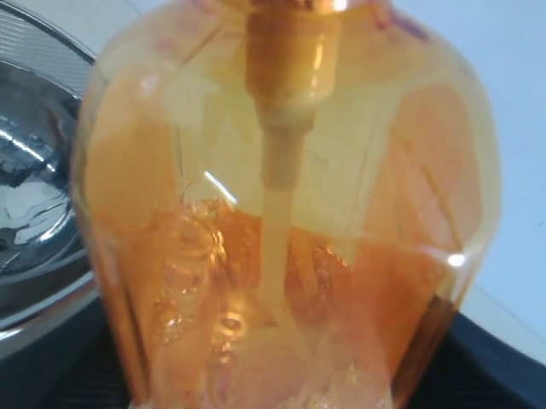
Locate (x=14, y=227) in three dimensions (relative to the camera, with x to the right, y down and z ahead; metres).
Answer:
(-0.119, 0.019, 0.197)

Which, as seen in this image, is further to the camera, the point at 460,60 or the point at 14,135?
the point at 460,60

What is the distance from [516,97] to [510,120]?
0.071ft

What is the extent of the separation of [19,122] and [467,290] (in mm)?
447

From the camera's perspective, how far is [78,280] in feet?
0.514

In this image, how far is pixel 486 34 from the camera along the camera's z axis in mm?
372

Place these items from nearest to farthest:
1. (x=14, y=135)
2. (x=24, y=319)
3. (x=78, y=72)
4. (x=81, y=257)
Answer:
(x=24, y=319)
(x=81, y=257)
(x=14, y=135)
(x=78, y=72)

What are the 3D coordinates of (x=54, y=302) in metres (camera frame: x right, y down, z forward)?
(-0.075, 0.040, 0.147)

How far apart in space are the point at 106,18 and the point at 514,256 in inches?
19.61

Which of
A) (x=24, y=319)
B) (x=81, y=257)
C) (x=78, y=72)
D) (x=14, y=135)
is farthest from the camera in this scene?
(x=78, y=72)

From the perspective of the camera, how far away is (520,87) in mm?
378

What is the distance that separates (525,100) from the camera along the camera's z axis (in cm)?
38.1

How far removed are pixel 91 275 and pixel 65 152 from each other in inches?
3.41

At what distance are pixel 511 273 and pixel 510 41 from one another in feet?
0.794

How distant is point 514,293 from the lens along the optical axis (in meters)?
0.464

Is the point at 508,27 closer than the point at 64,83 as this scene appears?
No

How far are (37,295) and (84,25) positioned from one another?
348 millimetres

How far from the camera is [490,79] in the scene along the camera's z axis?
0.385 metres

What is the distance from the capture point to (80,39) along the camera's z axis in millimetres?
395

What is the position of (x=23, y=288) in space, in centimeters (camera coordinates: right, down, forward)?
(-8.5, 3.5, 14.6)

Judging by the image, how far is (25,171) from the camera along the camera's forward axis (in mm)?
211

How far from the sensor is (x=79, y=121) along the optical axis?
22.8cm

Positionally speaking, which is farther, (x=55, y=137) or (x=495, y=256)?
(x=495, y=256)
